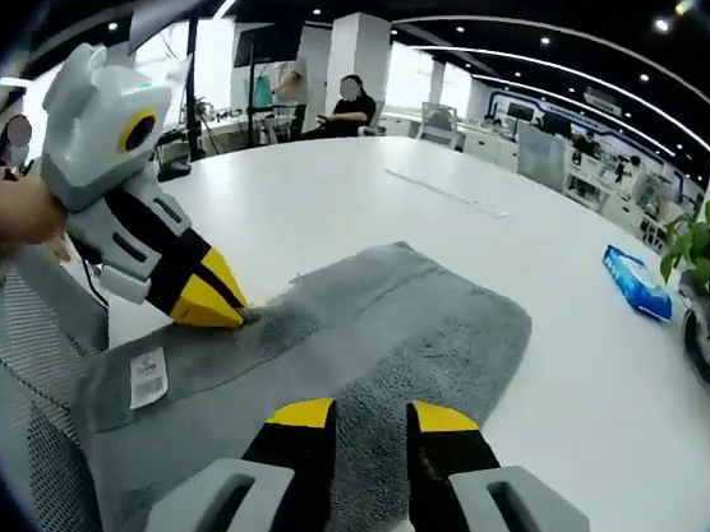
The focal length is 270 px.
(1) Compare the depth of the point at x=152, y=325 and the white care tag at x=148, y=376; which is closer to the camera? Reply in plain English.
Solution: Measured from the camera, the closer of the point at x=152, y=325 and the white care tag at x=148, y=376 is the white care tag at x=148, y=376.
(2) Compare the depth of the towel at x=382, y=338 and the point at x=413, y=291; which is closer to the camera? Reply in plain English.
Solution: Measured from the camera, the closer of the towel at x=382, y=338 and the point at x=413, y=291 is the towel at x=382, y=338.
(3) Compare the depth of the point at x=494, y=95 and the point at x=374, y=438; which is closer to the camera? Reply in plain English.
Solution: Measured from the camera, the closer of the point at x=494, y=95 and the point at x=374, y=438 is the point at x=374, y=438.
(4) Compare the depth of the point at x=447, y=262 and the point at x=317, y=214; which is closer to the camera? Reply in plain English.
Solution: Measured from the camera, the closer of the point at x=447, y=262 and the point at x=317, y=214 is the point at x=447, y=262.
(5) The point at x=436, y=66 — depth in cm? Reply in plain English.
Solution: The range from the camera to the point at x=436, y=66 is 418.6 centimetres.
